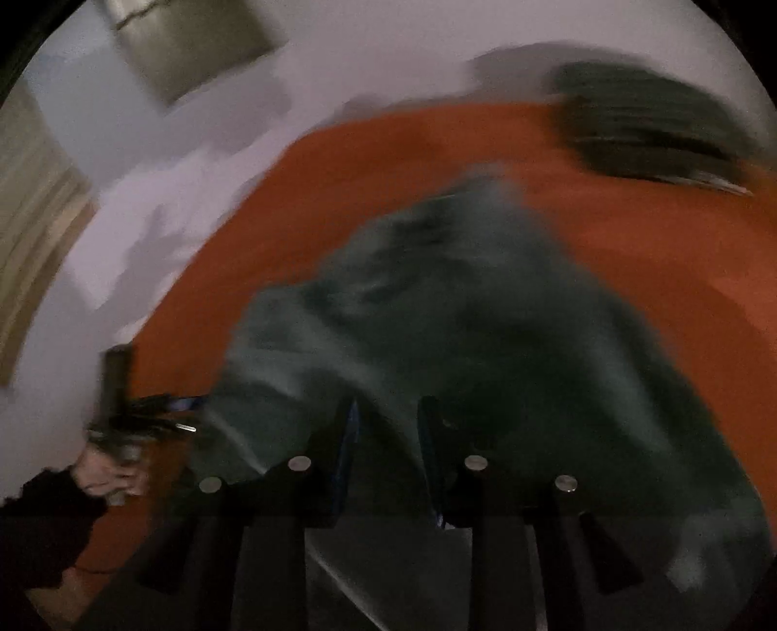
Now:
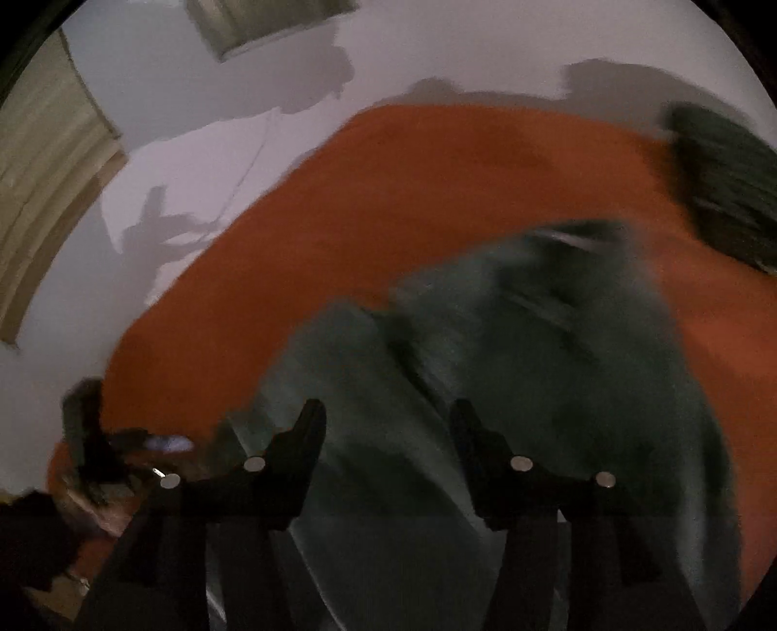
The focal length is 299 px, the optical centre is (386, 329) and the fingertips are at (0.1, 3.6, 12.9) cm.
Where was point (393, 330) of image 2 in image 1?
[317, 295]
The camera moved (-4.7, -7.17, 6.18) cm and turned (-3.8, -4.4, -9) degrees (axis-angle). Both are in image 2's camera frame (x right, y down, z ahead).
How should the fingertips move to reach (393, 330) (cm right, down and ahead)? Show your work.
Match in image 1: (317, 295)
Lens distortion: small
Without the rotation = (317, 295) rotated by (3.8, 4.4, 9) degrees = (348, 267)
Parallax in y = 267 − 330 = -63 px
Pixels from centre = 267 − 329 = -62 px
Depth = (focal length × move down − pixels from centre × move ahead) / parallax = (299 × (-7.17) − (-62) × 6.18) / (-63) = (-2143.83 − (-383.16)) / (-63) = -1760.67 / (-63) = 27.9 cm
Right of the camera = (x − centre x) × depth / focal length = (393 − 386) × 27.9 / 299 = 0.7 cm
Down from the camera = (y − centre y) × depth / focal length = (330 − 329) × 27.9 / 299 = 0.1 cm
Offset = (right, down, depth) − fingertips = (0.7, 0.1, 27.9) − (0.1, 3.6, 12.9) = (0.6, -3.5, 15.0) cm
If I closed now, would that point be between the fingertips? no
